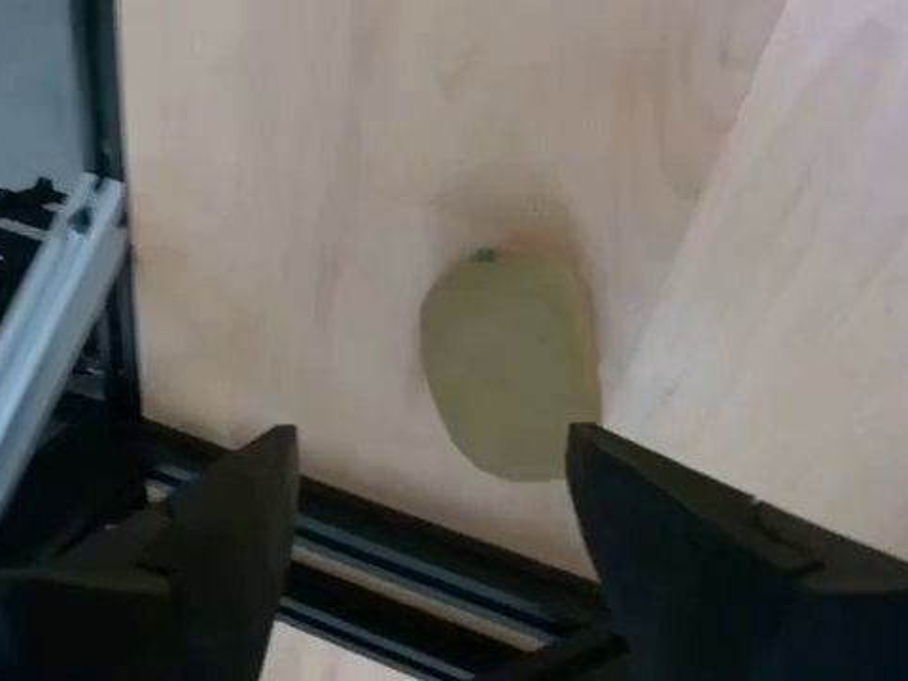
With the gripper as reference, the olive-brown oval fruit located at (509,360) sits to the right.
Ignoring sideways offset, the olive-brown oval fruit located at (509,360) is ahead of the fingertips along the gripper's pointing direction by 5.3 cm.
